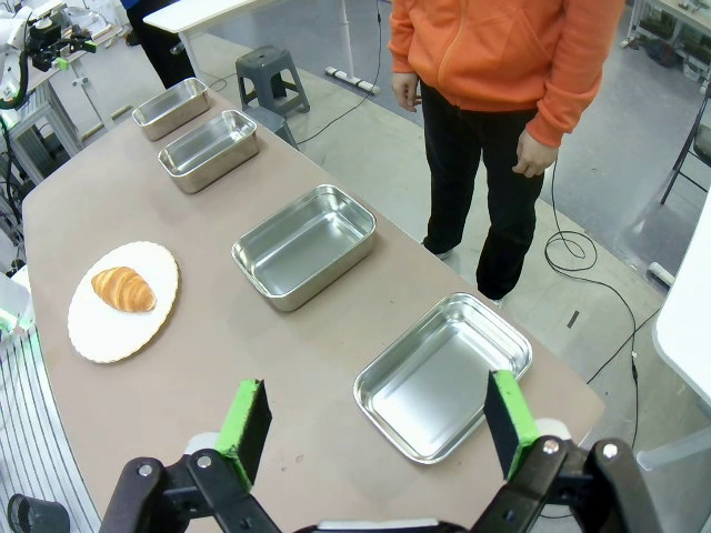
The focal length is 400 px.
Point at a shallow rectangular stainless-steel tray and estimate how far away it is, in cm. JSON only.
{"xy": [423, 391], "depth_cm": 45.3}
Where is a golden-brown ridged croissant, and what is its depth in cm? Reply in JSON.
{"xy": [119, 285], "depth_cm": 54.6}
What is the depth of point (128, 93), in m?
2.744
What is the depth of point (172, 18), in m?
1.276
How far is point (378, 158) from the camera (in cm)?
195.5
